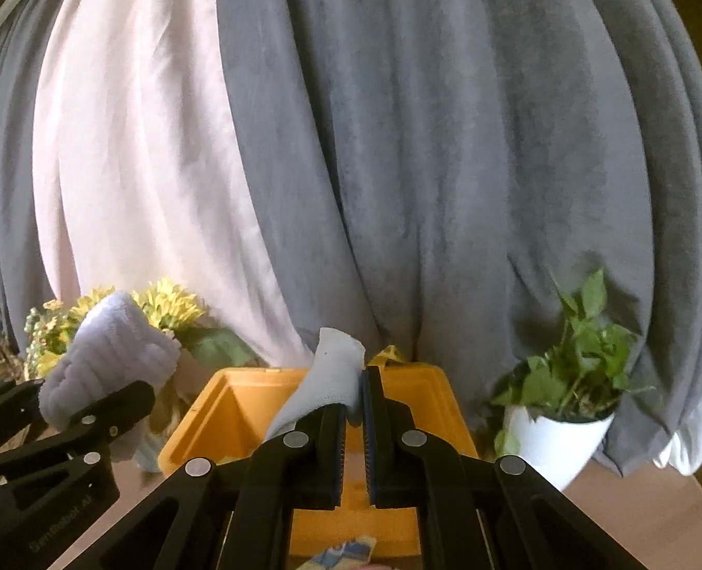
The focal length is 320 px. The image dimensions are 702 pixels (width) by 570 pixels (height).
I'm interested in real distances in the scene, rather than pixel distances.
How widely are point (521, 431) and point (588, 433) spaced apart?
0.242ft

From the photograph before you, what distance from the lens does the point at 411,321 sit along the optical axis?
0.421m

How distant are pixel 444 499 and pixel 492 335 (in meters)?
0.357

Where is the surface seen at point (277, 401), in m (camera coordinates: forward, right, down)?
(0.386, -0.095, 0.149)

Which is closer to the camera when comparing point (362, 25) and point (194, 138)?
point (362, 25)

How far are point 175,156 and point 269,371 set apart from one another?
30.4 cm

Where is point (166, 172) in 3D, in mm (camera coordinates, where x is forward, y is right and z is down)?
(351, -242, -149)

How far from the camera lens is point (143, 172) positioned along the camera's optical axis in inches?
14.80

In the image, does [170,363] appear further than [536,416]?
No

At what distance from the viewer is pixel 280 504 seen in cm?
4.8

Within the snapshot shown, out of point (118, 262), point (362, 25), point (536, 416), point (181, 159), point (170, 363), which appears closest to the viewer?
point (170, 363)

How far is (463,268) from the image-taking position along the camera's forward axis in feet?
1.069

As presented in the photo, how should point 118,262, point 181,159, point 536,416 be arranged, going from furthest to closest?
1. point 118,262
2. point 181,159
3. point 536,416

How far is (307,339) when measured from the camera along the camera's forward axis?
1.678 ft

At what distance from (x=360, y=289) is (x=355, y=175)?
0.138 metres

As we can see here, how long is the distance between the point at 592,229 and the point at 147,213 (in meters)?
0.590

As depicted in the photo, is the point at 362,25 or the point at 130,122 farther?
the point at 130,122

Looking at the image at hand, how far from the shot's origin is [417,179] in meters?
0.369

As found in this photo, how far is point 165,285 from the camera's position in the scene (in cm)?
39.7

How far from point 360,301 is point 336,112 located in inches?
9.02

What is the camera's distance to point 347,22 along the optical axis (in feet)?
0.885

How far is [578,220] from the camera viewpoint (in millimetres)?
293

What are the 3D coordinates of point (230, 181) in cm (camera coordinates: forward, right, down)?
(42.6, -17.5, -15.0)
